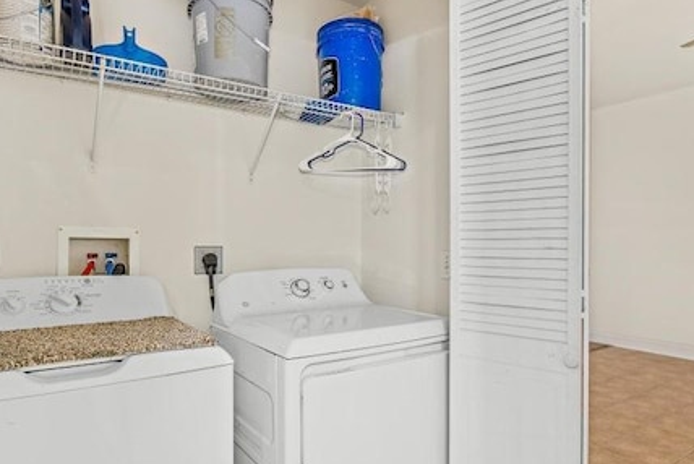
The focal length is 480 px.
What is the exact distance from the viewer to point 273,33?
2.13 metres

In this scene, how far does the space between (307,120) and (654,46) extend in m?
3.02

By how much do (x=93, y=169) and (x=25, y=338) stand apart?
67 cm

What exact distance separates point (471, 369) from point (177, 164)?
4.29ft

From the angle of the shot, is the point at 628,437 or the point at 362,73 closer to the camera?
the point at 362,73

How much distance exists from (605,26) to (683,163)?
1921 mm

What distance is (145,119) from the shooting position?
1.81 metres

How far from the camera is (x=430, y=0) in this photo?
1.93 metres

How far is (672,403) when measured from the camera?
10.8 ft

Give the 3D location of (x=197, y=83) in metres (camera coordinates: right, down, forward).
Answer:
(-0.52, -0.51, 1.70)

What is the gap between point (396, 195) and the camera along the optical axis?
83.6 inches

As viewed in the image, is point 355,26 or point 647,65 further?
point 647,65

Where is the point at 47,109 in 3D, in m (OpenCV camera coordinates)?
(-1.00, -0.41, 1.64)

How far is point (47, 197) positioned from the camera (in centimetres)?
162

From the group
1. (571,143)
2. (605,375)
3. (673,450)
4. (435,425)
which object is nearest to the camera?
(571,143)

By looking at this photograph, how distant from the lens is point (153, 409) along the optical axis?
112 centimetres

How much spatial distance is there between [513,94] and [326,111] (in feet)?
2.63

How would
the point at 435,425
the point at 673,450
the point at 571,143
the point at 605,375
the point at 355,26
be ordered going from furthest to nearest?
1. the point at 605,375
2. the point at 673,450
3. the point at 355,26
4. the point at 435,425
5. the point at 571,143

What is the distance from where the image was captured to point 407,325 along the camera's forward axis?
150 centimetres

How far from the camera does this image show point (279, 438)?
1264mm

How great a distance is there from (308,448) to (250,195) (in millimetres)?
1110

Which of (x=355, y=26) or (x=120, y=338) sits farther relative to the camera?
(x=355, y=26)

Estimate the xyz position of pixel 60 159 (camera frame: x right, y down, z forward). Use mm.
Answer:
(-971, -241, 1653)
